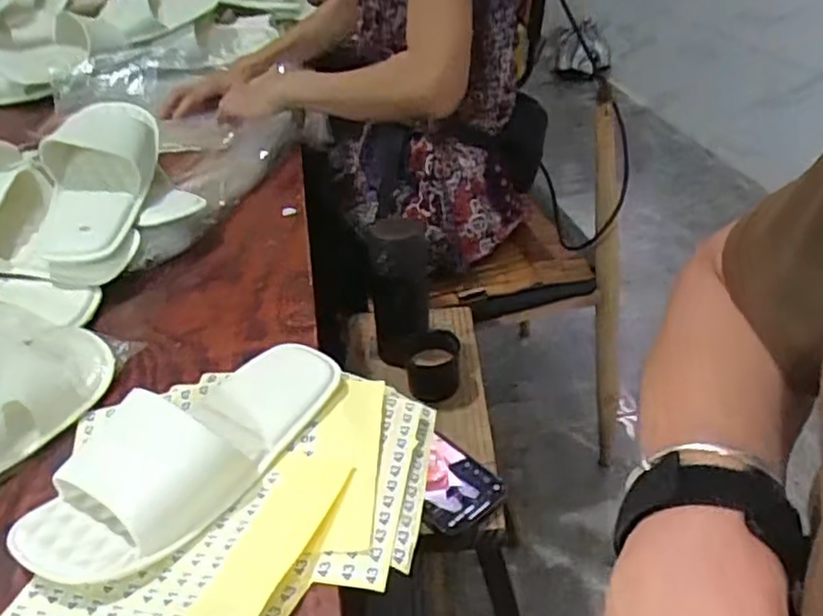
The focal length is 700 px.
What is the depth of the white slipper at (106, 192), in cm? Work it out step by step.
Edges: (99, 102), (98, 259)
Real size across the view ~ 15.9 cm
Apparent size = sqrt((99 - 98)**2 + (259 - 102)**2) = 157 px
Depth = focal length * real size / apparent size = 700 * 15.9 / 157 = 70.9 cm
